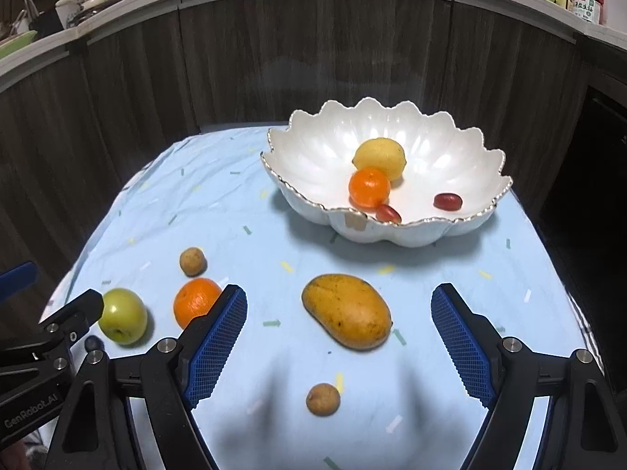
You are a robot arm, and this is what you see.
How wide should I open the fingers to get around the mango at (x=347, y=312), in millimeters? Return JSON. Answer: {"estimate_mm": 48}
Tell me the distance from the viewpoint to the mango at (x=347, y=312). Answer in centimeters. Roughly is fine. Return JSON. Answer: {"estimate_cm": 19}
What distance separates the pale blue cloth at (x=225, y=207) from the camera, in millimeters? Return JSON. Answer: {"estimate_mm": 317}
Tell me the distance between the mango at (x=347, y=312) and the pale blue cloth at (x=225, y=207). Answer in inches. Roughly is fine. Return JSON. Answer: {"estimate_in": 8}
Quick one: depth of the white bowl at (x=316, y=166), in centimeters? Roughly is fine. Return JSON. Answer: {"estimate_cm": 37}
